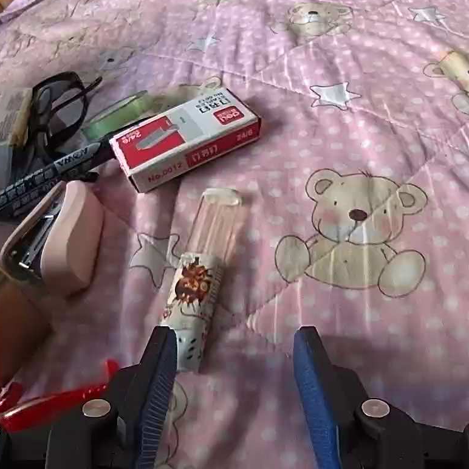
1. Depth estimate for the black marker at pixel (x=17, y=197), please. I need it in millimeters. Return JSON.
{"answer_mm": 198}
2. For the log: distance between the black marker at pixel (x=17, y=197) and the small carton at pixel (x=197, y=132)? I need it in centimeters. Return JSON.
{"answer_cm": 11.5}
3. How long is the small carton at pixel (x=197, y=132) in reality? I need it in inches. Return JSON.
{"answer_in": 2.9}
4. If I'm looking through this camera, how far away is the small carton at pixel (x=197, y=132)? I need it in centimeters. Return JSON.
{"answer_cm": 18.6}
